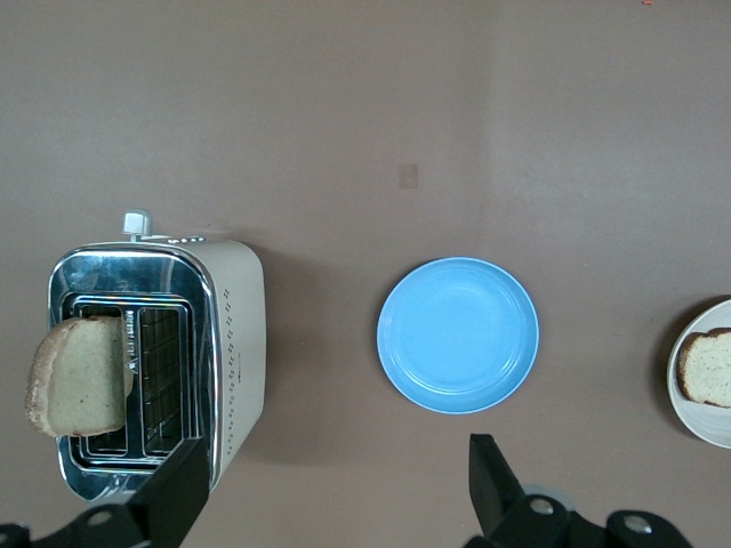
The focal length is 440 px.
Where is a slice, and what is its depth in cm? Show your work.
Position in the image: (704, 362)
Endpoints: (704, 333), (704, 402)
Span in the image = 402 - 333 = 69 px
Real span ≈ 8.8 cm
Depth = focal length × real span / span in the image = 440 × 8.8 / 69 = 56.1 cm
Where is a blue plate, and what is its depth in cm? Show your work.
Position in the image: (458, 322)
Endpoints: (401, 392), (514, 279)
Span in the image = √((514 - 401)² + (392 - 279)²) = 160 px
Real span ≈ 19.9 cm
Depth = focal length × real span / span in the image = 440 × 19.9 / 160 = 54.7 cm
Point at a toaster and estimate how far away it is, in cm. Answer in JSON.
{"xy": [186, 296], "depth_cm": 38.1}
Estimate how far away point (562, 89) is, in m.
0.528
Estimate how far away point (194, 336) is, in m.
0.387
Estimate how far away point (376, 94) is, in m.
0.533
